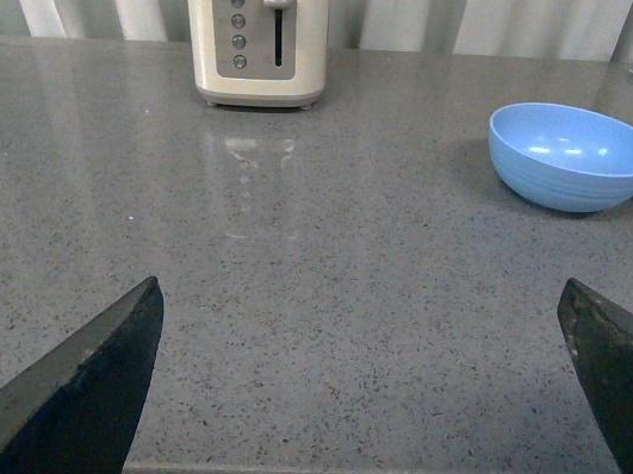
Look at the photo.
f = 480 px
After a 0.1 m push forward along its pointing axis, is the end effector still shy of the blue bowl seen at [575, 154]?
Yes
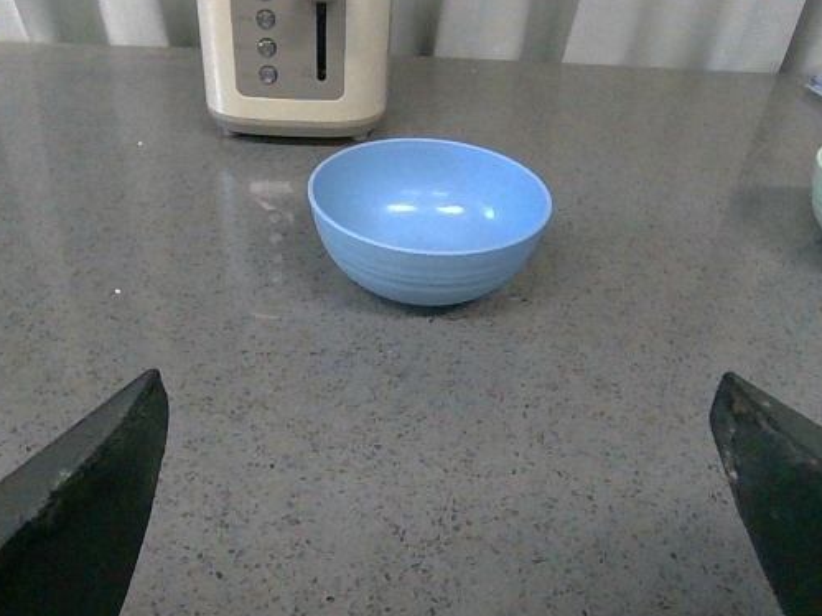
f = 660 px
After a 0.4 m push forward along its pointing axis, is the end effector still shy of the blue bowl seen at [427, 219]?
No
